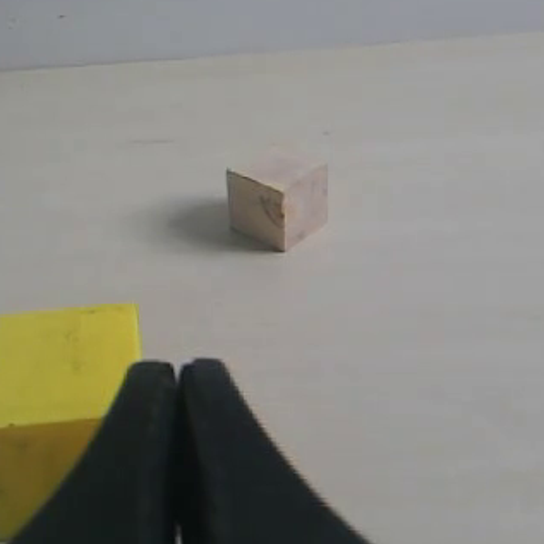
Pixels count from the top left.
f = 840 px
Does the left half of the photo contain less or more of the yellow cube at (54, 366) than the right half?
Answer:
more
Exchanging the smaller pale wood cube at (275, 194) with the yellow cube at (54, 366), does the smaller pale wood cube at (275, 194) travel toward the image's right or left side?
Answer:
left
